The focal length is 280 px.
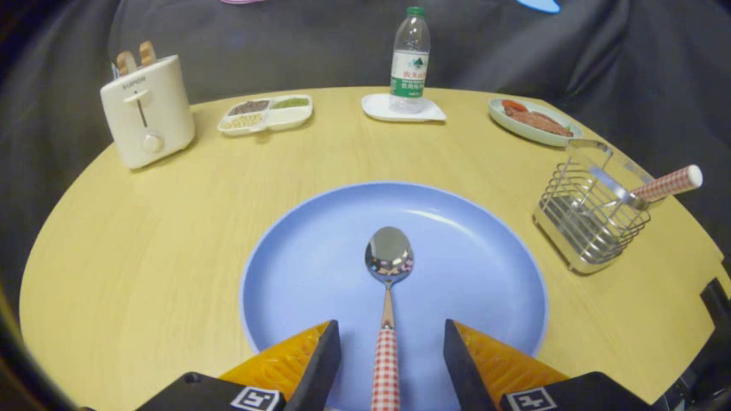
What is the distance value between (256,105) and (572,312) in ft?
1.807

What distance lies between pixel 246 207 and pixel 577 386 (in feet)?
0.942

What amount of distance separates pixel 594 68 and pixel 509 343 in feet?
3.429

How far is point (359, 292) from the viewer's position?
0.183 metres

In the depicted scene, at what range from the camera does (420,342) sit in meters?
0.153

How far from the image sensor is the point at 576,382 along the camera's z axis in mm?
52

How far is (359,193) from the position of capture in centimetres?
24.0

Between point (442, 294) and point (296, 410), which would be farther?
point (442, 294)

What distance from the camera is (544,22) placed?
520 mm

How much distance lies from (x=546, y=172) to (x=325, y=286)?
1.099 feet

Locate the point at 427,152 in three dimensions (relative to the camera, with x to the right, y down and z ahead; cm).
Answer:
(7.9, -8.0, 35.8)

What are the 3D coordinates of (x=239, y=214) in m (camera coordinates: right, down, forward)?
(-0.123, 0.008, 0.255)

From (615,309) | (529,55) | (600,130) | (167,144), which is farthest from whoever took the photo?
(600,130)

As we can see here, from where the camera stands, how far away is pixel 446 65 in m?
0.647

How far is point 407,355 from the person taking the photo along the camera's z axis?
0.478 ft

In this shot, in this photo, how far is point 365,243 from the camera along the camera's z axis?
8.59 inches

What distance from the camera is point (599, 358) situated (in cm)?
12.1

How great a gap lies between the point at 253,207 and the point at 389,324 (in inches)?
7.30

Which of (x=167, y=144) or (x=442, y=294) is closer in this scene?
(x=442, y=294)

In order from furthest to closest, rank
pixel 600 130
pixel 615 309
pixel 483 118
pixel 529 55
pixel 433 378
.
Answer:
pixel 600 130
pixel 529 55
pixel 483 118
pixel 615 309
pixel 433 378

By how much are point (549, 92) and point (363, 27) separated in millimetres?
622

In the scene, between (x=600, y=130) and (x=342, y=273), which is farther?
(x=600, y=130)

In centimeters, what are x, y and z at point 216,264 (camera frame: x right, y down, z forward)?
(-12.4, 5.4, 20.5)
